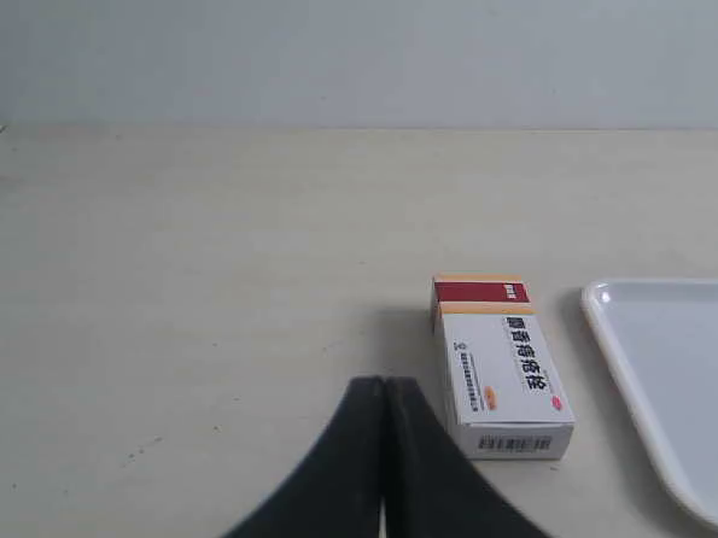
TCP lateral offset to the box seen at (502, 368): Right: 6.4 cm.
gripper advance to level with the box: 18.7 cm.
